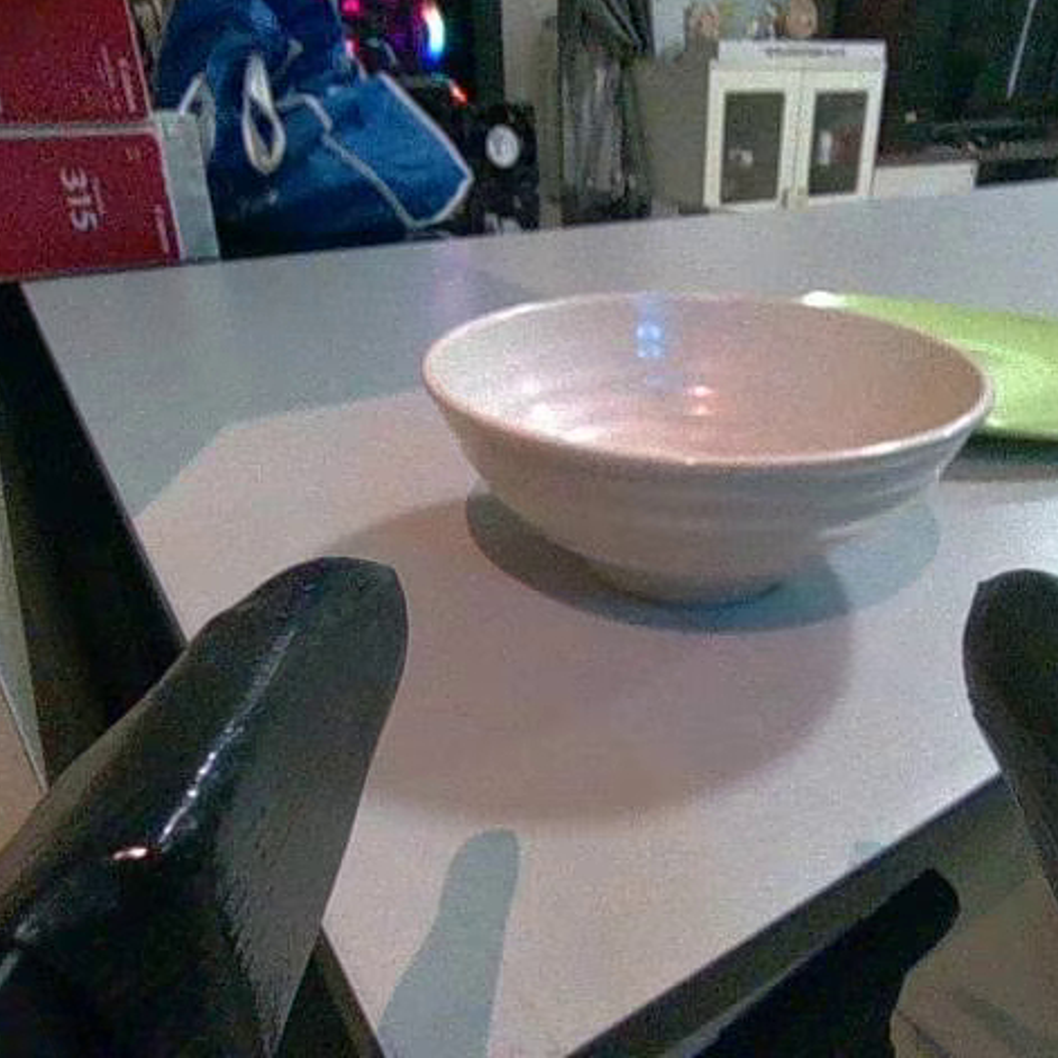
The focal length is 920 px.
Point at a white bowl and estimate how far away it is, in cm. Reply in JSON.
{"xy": [598, 394], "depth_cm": 32.6}
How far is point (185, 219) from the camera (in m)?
0.77
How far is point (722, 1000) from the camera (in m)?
0.17
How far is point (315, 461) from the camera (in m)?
0.37
